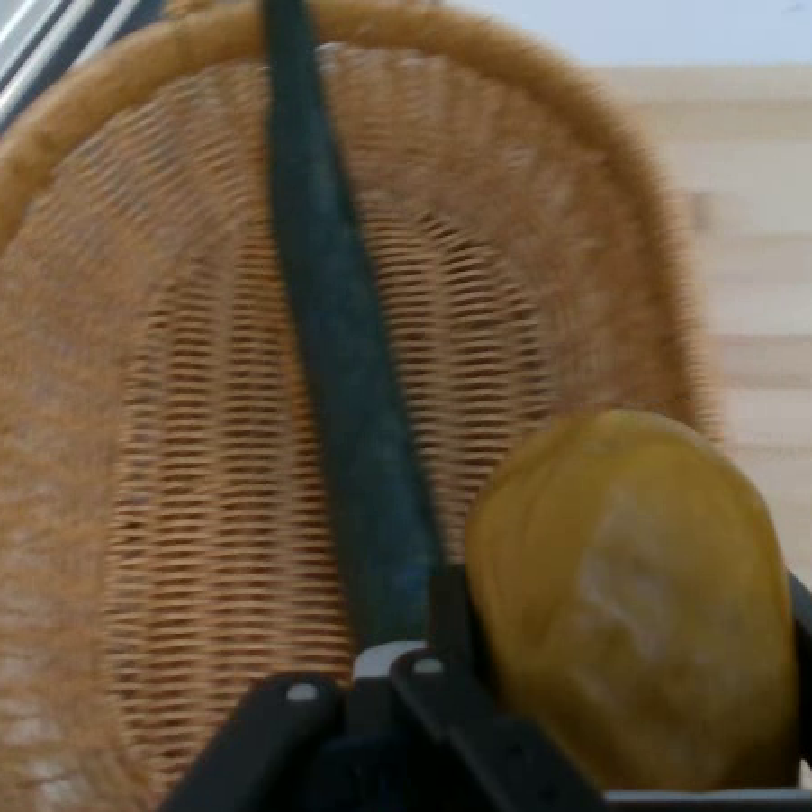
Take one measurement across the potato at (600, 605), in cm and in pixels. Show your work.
Physical size ≈ 4.3 cm
Opposite edges: (479, 615), (788, 590)
Size in pixels = sqrt((788 - 479)^2 + (615 - 590)^2) = 310 px
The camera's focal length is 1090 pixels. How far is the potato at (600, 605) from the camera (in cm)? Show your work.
Distance from the camera = focal length * physical size / size in pixels = 1090 * 4.3 / 310 = 15.1 cm
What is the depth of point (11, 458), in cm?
38.2
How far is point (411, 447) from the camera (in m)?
0.368
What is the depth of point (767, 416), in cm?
42.5
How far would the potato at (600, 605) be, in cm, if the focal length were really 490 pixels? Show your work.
Distance from the camera = focal length * physical size / size in pixels = 490 * 4.3 / 310 = 6.8 cm
